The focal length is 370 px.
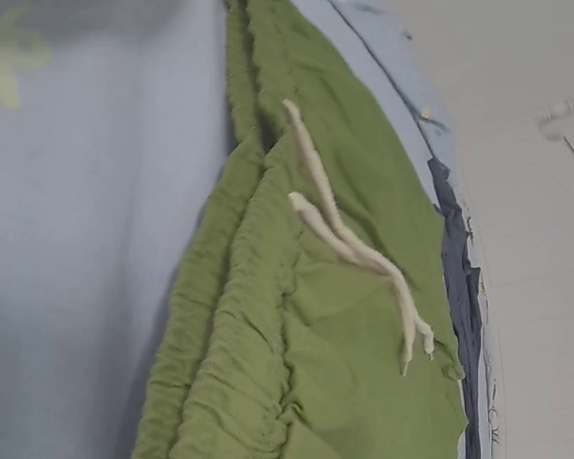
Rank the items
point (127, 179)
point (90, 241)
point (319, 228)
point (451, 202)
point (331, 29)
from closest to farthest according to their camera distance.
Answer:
point (90, 241)
point (127, 179)
point (319, 228)
point (331, 29)
point (451, 202)

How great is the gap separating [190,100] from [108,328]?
0.397 feet

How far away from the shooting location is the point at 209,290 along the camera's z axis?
11.9 centimetres

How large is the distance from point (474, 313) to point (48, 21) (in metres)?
0.92

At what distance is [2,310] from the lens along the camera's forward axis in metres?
0.07

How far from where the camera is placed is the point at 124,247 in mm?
113

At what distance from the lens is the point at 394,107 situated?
0.75 m

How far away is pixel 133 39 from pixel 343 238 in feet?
0.45

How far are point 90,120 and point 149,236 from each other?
0.05 meters

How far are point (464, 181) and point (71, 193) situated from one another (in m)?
1.53

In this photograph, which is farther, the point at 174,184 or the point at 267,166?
the point at 267,166

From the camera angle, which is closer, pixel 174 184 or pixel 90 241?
pixel 90 241

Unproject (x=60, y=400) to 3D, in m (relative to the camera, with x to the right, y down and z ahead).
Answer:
(-0.056, 0.042, 0.075)

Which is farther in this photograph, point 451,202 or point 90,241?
point 451,202

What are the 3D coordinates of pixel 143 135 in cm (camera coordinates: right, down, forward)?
(-5.3, -3.9, 14.1)

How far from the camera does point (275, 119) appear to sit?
19.1cm

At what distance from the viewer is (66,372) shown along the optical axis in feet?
0.26

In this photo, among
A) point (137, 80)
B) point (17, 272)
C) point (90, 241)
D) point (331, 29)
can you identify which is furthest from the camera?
point (331, 29)

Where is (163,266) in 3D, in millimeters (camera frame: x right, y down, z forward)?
(-42, 12, 124)

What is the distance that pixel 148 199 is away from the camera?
130mm

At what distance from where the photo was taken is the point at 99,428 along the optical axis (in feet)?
0.27

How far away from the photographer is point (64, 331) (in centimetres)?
8.4

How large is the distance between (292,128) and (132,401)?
148 millimetres
